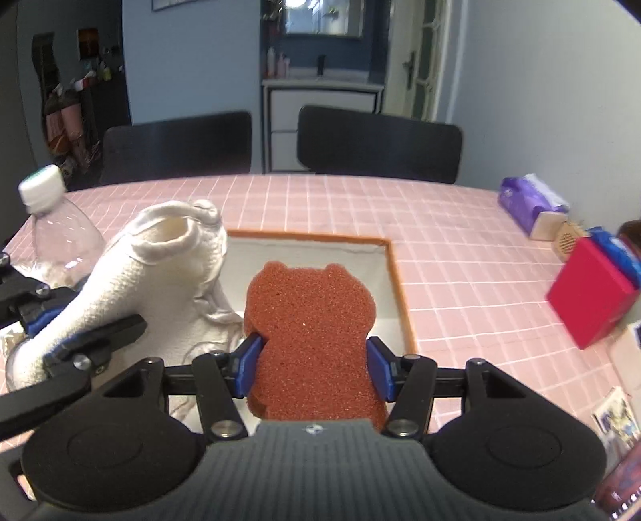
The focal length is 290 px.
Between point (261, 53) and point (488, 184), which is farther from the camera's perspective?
point (261, 53)

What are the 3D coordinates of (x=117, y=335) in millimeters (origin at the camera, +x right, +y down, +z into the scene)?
(-94, 31, 118)

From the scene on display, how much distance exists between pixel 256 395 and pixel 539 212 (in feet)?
1.983

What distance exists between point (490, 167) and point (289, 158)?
1475 mm

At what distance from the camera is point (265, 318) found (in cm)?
13.9

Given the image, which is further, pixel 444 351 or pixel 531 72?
pixel 531 72

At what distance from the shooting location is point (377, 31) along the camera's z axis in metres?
1.653

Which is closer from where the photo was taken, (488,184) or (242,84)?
(488,184)

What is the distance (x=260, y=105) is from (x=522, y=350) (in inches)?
73.14

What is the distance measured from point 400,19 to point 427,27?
9.08 inches

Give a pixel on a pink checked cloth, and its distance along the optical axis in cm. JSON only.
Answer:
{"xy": [460, 256], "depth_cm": 44.3}

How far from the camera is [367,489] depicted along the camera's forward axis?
4.0 centimetres

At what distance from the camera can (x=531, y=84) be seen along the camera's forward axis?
501mm

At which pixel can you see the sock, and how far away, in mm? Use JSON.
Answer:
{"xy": [132, 281], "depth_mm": 121}

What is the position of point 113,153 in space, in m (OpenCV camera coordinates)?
(-0.521, -0.302, 0.605)

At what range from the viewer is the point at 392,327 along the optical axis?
0.759 feet

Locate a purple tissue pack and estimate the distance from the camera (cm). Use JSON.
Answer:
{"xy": [528, 208], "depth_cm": 48.9}

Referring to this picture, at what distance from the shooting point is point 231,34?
1.319 m

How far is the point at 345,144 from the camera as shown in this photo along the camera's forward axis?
67.1 centimetres

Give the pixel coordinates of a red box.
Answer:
(588, 297)

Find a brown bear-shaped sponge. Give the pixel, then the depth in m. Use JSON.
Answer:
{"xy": [313, 316], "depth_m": 0.140}

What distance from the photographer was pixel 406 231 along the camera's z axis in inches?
19.04

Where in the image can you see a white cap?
(43, 190)
